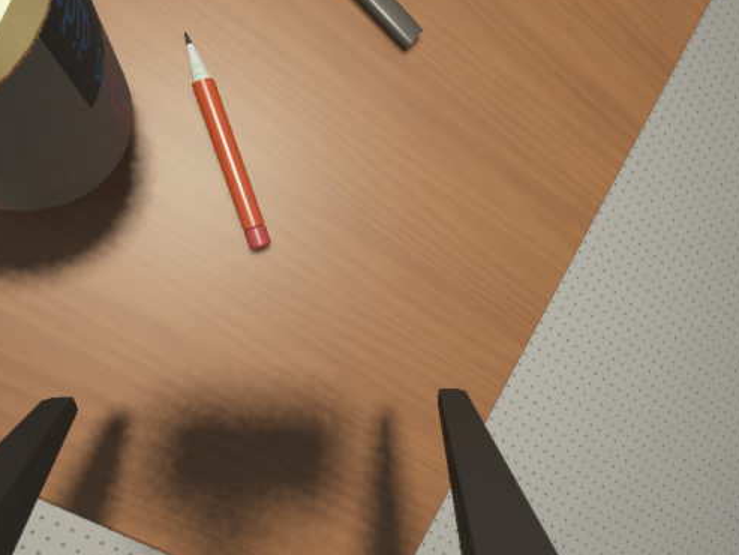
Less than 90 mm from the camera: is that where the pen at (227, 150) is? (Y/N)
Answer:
N
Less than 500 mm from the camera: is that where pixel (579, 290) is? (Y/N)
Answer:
N
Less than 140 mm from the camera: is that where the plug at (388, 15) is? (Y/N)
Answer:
N
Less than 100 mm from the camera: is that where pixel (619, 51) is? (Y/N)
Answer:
N
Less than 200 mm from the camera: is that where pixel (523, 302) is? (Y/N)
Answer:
N
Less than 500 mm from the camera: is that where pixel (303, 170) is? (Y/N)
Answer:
Y
